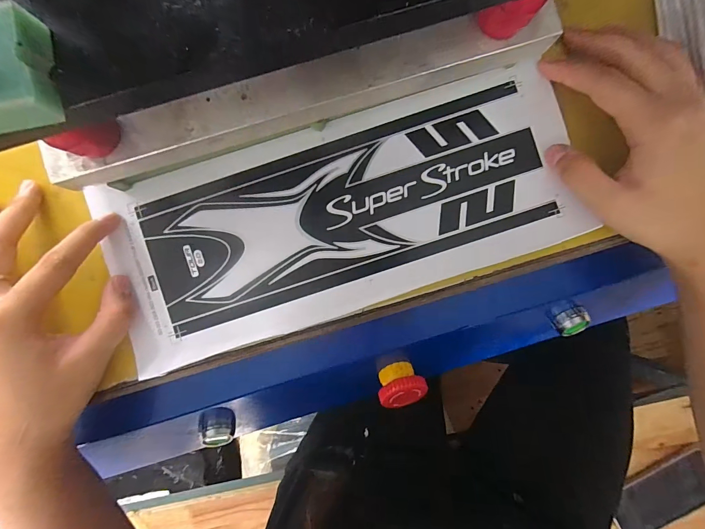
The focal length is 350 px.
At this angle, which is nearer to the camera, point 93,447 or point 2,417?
point 2,417

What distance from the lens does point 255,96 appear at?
195 millimetres

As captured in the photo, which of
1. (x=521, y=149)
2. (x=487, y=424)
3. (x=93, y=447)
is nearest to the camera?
(x=521, y=149)

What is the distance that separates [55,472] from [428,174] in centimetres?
29.8

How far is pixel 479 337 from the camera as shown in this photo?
313 millimetres

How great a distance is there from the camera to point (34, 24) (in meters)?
0.134

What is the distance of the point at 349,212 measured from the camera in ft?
0.759

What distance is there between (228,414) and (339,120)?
0.815ft

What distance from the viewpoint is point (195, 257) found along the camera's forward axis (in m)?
0.227

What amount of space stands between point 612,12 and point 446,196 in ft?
0.556

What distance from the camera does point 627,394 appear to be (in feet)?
1.504

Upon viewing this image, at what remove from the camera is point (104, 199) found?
0.725 feet

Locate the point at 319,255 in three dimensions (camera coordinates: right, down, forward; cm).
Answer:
(-2.2, -0.6, 23.1)

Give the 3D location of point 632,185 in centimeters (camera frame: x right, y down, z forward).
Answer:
(16.7, -4.7, 20.6)

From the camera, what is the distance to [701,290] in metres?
0.215

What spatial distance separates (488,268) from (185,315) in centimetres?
20.6

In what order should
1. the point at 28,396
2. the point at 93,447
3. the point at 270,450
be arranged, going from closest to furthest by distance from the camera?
the point at 28,396
the point at 93,447
the point at 270,450

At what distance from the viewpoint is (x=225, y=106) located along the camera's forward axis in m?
0.195

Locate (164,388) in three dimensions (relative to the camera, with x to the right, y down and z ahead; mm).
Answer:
(-175, 115, 322)

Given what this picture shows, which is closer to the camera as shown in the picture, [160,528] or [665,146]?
[665,146]

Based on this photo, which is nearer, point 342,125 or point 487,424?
point 342,125

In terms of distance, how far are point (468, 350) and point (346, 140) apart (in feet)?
0.690

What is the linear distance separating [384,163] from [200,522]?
0.563 meters
